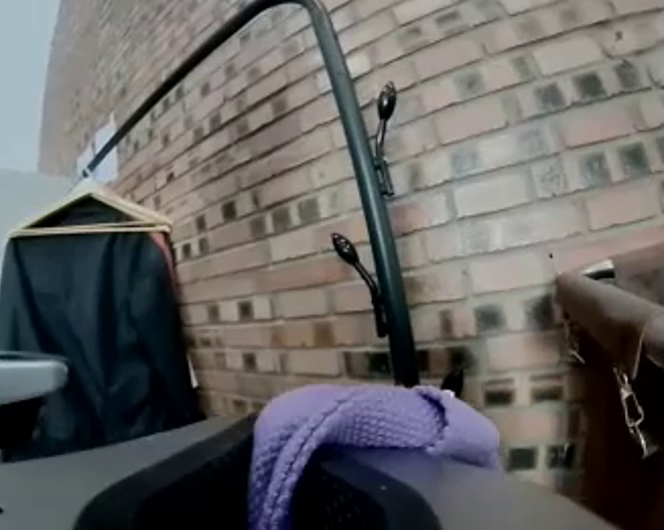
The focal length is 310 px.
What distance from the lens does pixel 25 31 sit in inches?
59.07

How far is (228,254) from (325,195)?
0.293 m

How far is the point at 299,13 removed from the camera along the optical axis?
23.22 inches

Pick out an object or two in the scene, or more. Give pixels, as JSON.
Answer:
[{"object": "purple strap", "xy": [275, 490]}]

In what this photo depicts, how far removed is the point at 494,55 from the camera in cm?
44.0

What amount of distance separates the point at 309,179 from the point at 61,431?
0.834 m

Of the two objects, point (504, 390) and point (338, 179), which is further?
point (338, 179)

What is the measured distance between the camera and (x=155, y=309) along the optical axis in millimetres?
706

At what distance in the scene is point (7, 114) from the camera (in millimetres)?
1441

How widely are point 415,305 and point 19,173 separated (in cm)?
179.0

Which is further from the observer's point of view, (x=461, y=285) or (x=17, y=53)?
(x=17, y=53)

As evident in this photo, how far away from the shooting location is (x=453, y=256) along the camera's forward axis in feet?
1.624

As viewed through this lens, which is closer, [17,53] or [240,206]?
[240,206]

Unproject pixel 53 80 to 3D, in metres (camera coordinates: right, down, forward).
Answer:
(-2.128, -1.484, 1.564)

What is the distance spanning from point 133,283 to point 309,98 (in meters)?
0.644

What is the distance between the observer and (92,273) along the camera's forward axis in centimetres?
64.6

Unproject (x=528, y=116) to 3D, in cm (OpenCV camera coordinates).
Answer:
(31.7, -22.5, 42.8)

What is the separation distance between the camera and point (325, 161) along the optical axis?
0.586 meters
